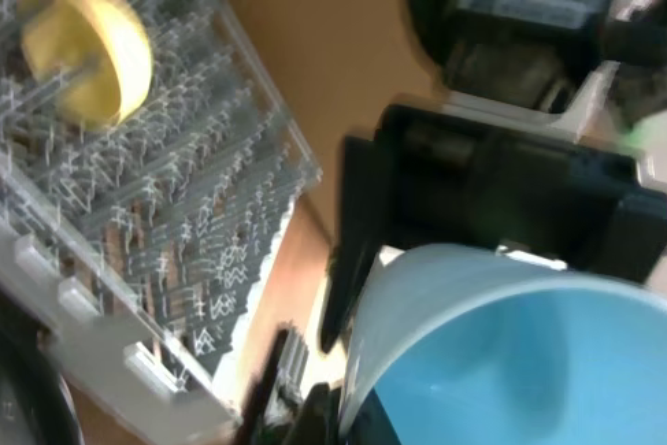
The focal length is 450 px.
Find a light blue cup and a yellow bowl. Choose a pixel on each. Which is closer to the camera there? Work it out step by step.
Light blue cup: pixel (559, 385), depth ≈ 13.2 cm
Yellow bowl: pixel (85, 32), depth ≈ 35.6 cm
Comparison: 13.2 < 35.6
Answer: light blue cup
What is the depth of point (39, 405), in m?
0.329
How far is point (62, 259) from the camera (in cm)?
30.7
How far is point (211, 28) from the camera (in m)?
0.620
